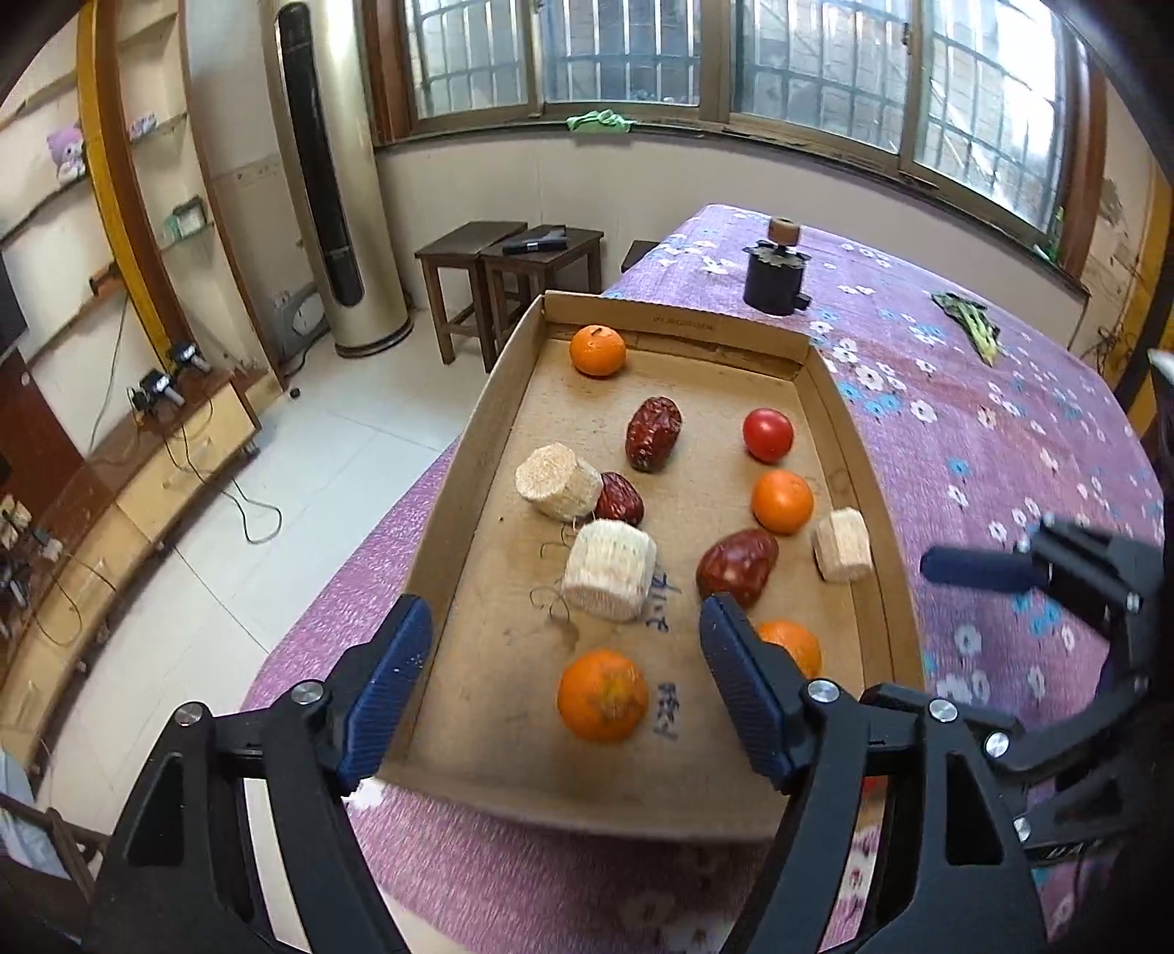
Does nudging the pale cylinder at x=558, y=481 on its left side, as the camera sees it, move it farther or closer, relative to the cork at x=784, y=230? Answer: Closer
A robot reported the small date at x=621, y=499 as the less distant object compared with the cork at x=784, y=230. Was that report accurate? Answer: Yes
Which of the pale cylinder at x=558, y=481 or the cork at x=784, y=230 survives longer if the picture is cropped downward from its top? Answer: The pale cylinder
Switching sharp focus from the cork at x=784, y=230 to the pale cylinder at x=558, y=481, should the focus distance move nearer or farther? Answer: Nearer
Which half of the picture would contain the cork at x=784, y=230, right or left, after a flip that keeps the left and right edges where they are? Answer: Right
